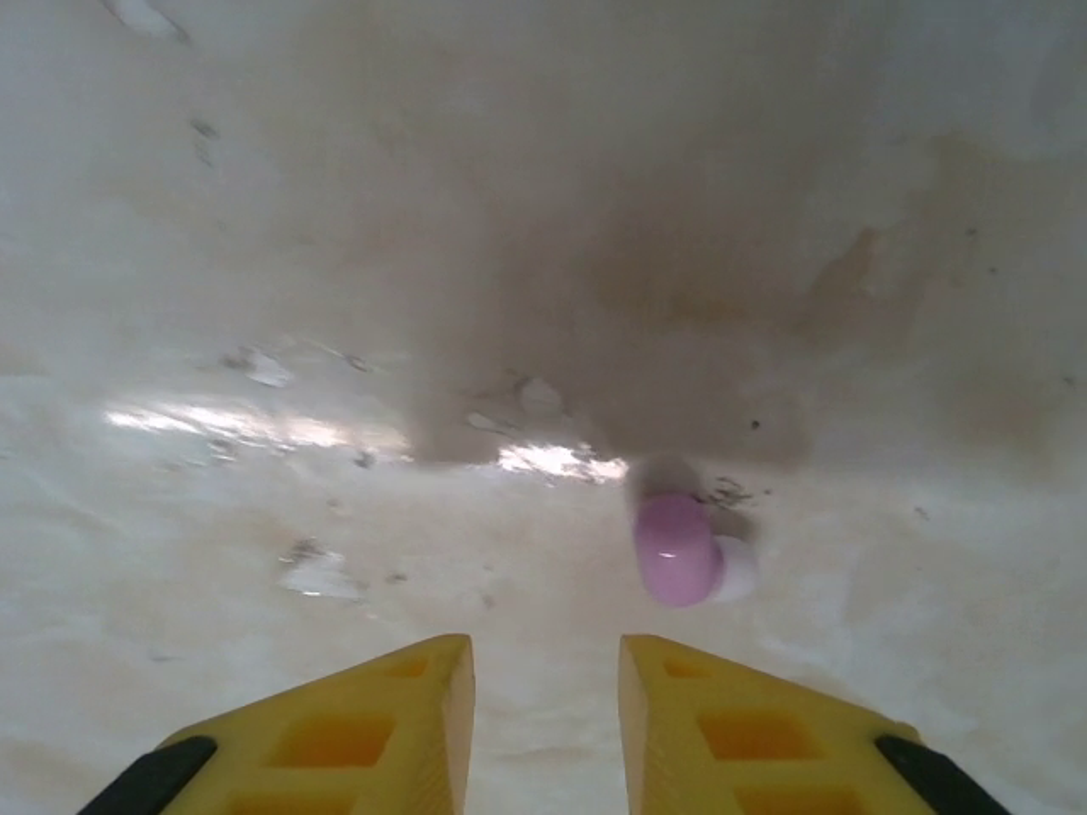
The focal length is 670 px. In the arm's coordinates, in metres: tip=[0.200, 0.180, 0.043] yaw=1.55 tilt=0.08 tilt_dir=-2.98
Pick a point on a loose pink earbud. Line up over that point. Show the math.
Loose pink earbud: at (675, 547)
Going straight down, the gripper lands at: (549, 529)
Offset right in the picture ≈ 0.022 m
Offset up in the picture ≈ 0.003 m
Picture right, in the arm's axes = (cos(yaw), sin(yaw)) = (cos(1.55), sin(1.55)) = (0.021, 1.000)
Picture up, in the arm's axes = (-sin(yaw), cos(yaw)) = (-1.000, 0.021)
Move = offset right × picture right + offset up × picture up = 0.022 × (0.021, 1.000) + 0.003 × (-1.000, 0.021) = (-0.003, 0.022) m
New position = tip + move = (0.200, 0.180) + (-0.003, 0.022) = (0.197, 0.202) m
Length of the move = √((-0.003)² + 0.022²) = 0.022 m
Lined up already (within 0.02 m)? 0.022 ≥ 0.02, so no
